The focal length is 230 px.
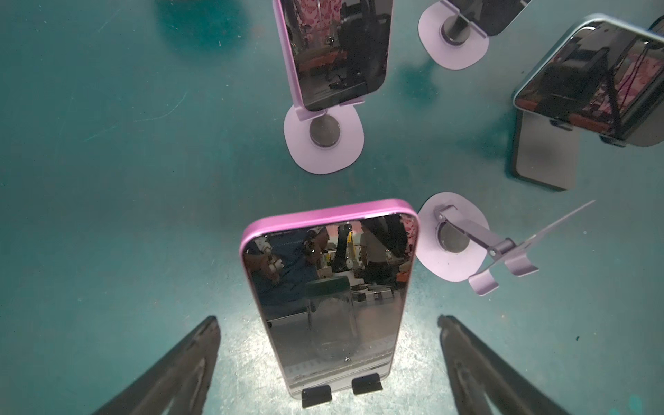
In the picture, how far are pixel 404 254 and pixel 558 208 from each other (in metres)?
0.278

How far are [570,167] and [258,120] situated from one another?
35.0cm

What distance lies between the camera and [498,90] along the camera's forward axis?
0.273m

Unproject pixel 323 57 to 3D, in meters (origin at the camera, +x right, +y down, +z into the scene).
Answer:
(-0.003, -0.089, 0.156)

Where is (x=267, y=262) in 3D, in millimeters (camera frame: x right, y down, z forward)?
(-23, 23, 89)

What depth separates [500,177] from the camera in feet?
0.851

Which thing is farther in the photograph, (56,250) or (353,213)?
(56,250)

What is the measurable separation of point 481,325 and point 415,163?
6.72 inches

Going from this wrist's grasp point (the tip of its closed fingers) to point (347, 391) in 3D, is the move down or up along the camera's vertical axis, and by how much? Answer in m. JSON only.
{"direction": "down", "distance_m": 0.120}

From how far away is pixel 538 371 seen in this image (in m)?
0.235

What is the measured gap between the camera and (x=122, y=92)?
0.240 metres

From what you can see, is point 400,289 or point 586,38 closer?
point 400,289

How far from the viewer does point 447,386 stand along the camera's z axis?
0.227 metres

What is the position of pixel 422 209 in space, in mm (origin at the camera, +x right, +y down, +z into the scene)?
(101, 10, 247)

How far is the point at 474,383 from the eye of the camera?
0.254 ft

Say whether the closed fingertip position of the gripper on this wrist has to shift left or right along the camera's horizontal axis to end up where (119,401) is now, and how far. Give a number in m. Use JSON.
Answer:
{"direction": "left", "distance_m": 0.050}

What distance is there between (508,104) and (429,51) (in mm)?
110

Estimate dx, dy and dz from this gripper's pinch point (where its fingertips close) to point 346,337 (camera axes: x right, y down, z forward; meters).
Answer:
(0.011, 0.020, 0.033)

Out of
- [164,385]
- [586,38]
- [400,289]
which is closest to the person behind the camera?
[164,385]

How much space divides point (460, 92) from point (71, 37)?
42.8 cm

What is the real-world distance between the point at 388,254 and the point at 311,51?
12.9cm

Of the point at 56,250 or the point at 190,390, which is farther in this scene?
the point at 56,250

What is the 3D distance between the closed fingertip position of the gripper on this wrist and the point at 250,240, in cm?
4.7

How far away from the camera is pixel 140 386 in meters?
0.061

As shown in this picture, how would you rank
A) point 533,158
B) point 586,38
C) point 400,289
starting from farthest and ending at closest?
point 533,158, point 586,38, point 400,289

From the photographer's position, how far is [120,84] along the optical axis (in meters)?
0.241

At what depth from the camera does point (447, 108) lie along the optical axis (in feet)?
0.871
